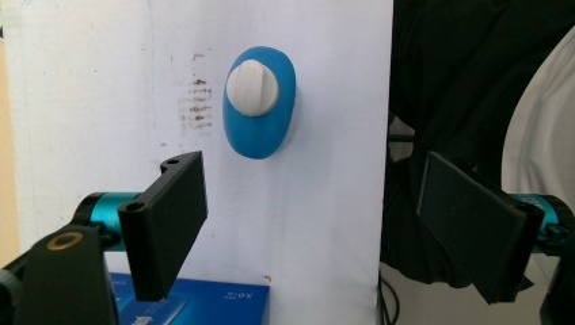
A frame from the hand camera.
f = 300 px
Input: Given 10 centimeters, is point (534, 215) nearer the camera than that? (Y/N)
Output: Y
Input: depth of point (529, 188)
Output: 33 centimeters from the camera.
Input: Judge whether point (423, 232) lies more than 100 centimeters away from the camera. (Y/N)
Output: N
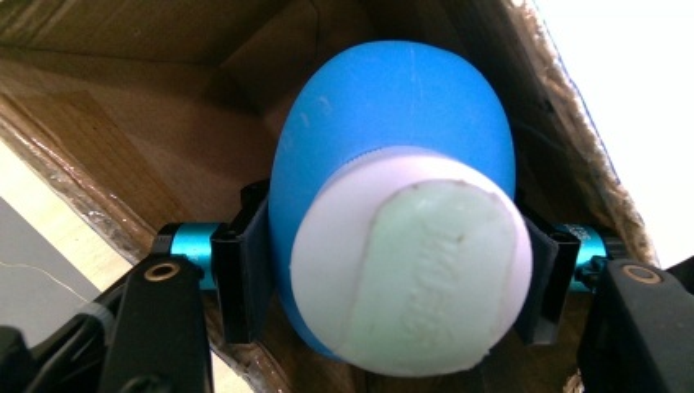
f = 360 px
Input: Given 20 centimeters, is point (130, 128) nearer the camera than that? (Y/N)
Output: Y
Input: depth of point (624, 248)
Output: 7 centimeters from the camera.
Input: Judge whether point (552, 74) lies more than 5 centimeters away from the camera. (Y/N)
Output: Y
